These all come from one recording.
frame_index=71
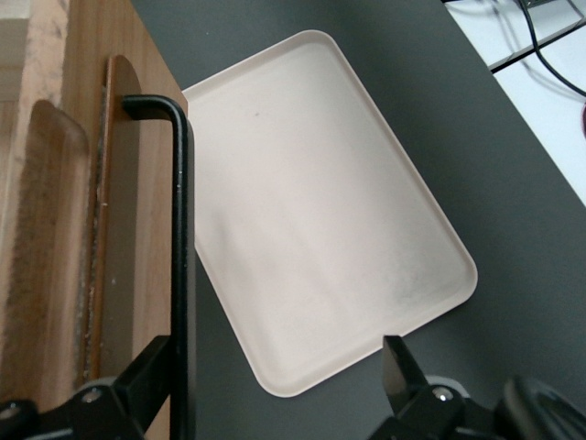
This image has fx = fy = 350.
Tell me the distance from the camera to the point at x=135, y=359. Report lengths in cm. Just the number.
12.0
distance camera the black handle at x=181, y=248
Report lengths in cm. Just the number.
14.3
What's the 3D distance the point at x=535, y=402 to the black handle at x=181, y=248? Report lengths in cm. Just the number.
12.6
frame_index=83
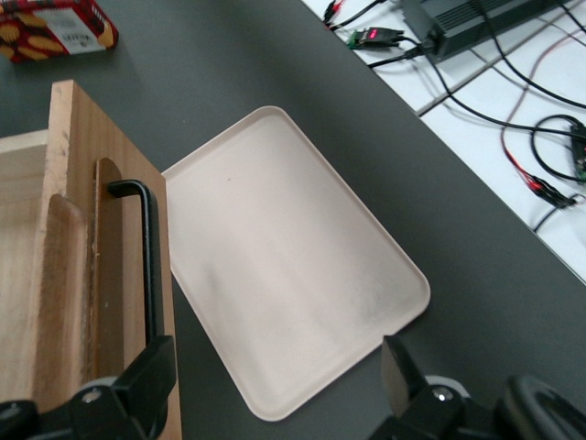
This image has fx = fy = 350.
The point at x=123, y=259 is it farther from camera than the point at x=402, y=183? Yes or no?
No.
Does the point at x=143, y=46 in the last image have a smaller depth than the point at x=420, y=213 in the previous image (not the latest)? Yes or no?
No.
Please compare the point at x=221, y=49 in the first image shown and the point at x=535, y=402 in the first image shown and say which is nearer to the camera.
point at x=535, y=402 in the first image shown
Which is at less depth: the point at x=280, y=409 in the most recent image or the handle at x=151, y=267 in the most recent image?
handle at x=151, y=267 in the most recent image
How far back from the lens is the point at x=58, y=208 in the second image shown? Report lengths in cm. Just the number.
20.3
